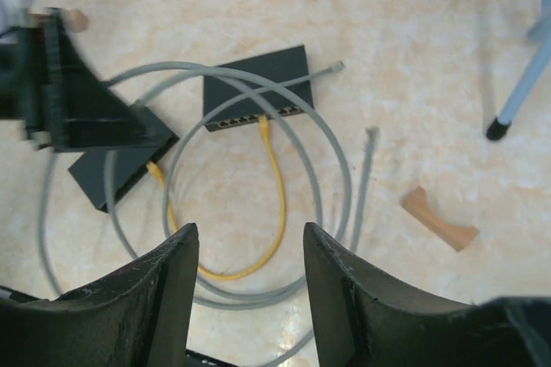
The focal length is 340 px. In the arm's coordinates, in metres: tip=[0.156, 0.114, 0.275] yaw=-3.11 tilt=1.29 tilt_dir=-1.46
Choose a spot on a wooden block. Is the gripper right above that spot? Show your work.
Wooden block: at (459, 235)
Spot straight below the gripper: (319, 290)
Error right in the image ≈ 0.151 m
Error up in the image ≈ 0.047 m
Image right, in the arm's axes = (cos(yaw), sin(yaw)) = (cos(-3.11), sin(-3.11)) = (-1.000, -0.032)
Image up, in the arm's axes = (-sin(yaw), cos(yaw)) = (0.032, -1.000)
Move = error right × image right + error up × image up = 0.151 × (-1.000, -0.032) + 0.047 × (0.032, -1.000) = (-0.149, -0.052) m
New position = tip + move = (0.156, 0.114) + (-0.149, -0.052) = (0.007, 0.062) m
Distance to move = √((-0.149)² + (-0.052)²) = 0.158 m
Lined up (within 0.02 m)? 0.158 ≥ 0.02, so no
